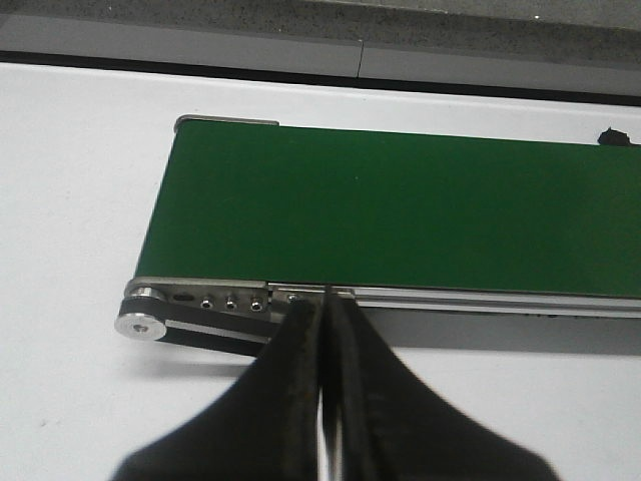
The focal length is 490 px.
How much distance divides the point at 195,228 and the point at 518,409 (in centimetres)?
24.0

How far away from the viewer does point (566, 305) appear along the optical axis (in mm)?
307

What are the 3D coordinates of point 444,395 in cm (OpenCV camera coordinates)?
(8.1, 11.7, 32.6)

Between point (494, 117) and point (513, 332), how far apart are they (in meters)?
0.271

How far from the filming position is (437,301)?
0.997ft

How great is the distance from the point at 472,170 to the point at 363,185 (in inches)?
3.47

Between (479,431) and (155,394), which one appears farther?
(155,394)

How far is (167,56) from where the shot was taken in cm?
53.7

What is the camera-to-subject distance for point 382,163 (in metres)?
0.372

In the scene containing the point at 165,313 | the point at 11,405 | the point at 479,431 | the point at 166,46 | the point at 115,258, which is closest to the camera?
the point at 479,431

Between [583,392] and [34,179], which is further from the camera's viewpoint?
[34,179]

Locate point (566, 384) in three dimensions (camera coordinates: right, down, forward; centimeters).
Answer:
(16.7, 11.3, 33.9)

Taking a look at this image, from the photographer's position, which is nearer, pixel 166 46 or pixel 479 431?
pixel 479 431

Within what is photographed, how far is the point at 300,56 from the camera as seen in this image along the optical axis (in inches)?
21.14

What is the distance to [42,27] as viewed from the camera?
512mm

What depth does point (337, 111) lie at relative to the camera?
526 millimetres

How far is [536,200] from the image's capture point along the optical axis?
0.358 m

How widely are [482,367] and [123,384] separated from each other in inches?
9.36

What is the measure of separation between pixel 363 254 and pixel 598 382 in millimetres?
190

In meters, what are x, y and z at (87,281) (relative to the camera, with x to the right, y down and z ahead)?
(-0.170, 0.045, 0.359)

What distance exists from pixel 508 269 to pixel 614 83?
1.264ft

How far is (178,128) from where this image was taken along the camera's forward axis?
38.2 cm

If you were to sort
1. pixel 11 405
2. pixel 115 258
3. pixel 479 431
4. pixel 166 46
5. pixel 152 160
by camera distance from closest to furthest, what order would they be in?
pixel 479 431
pixel 11 405
pixel 115 258
pixel 152 160
pixel 166 46
